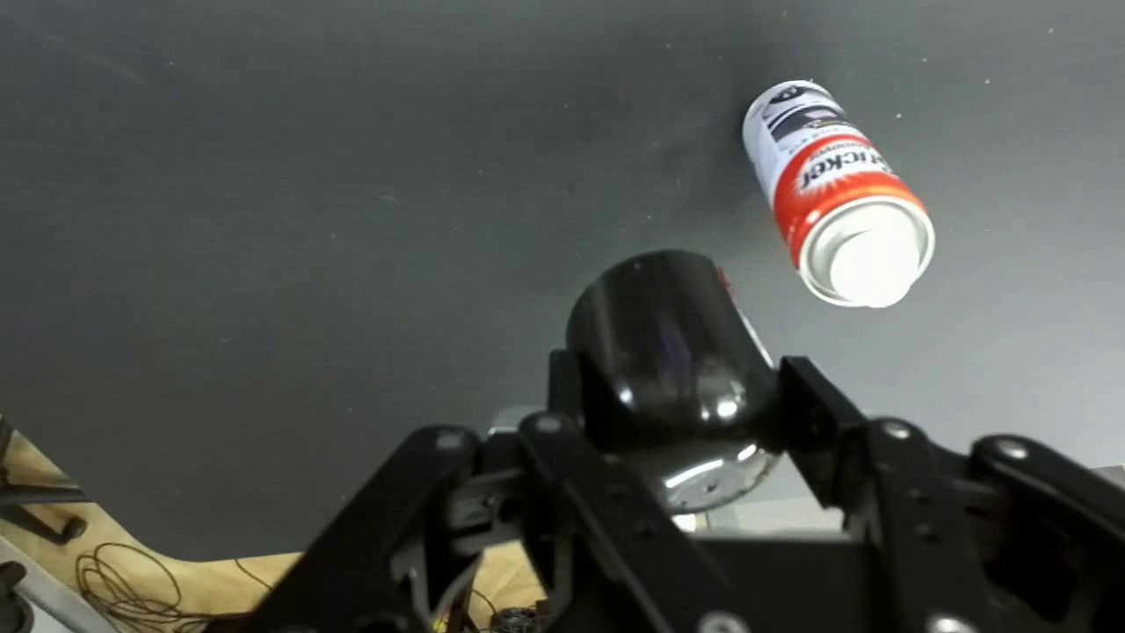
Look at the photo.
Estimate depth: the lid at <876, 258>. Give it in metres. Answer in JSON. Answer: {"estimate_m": 0.255}
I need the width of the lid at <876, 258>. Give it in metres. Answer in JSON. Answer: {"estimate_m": 0.036}
